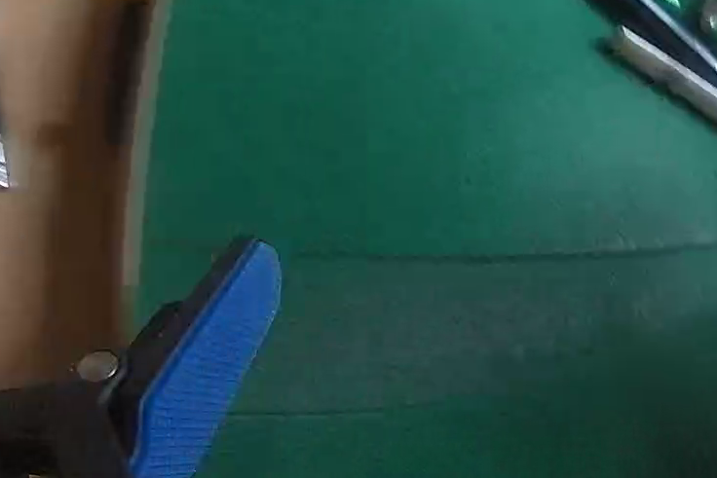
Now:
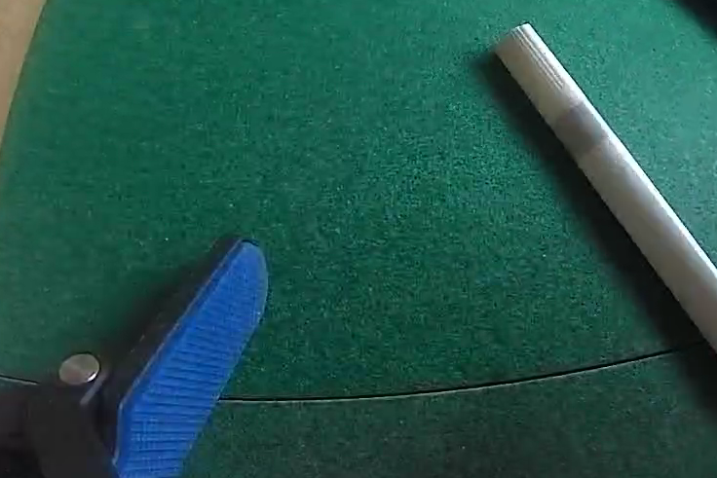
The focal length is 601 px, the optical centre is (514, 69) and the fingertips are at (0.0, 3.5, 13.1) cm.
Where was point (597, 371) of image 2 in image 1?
[543, 273]
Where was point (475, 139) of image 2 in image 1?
[455, 116]
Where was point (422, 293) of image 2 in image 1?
[418, 225]
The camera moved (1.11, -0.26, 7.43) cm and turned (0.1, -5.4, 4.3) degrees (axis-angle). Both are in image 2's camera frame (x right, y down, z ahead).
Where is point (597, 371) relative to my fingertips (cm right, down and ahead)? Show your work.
Same point in image 1: (543, 273)
Lens distortion: too large to triangulate
Estimated depth ≈ 12.8 cm
Right of the camera ≈ 2.0 cm
Down from the camera ≈ 7.1 cm
From the fingertips = (right, down, depth) - fingertips = (2.0, 7.1, 12.8) - (0.0, 3.5, 13.1) = (2.0, 3.6, -0.3) cm
Between the fingers? no
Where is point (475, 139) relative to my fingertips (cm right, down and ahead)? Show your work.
Same point in image 1: (455, 116)
Lens distortion: small
Corrected for the turn = (455, 116) rotated by (-0.1, 5.4, -4.3) degrees = (515, 119)
Disparity in x = 515 - 475 = 40 px
Pixels from centre = 515 - 514 = 1 px
Depth = (focal length · move right - pixels from centre · move ahead) / disparity = (601 · 1.11 - 1 · 7.43) / 40 = (667.11 - 7.43) / 40 = 659.68 / 40 = 16.5 cm
Right of the camera = (x - centre x) · depth / focal length = (475 - 514) · 16.5 / 601 = -1.1 cm
Down from the camera = (y - centre y) · depth / focal length = (139 - 69) · 16.5 / 601 = 1.9 cm
From the fingertips = (right, down, depth) - fingertips = (-1.1, 1.9, 16.5) - (0.0, 3.5, 13.1) = (-1.1, -1.6, 3.4) cm
Between the fingers? no
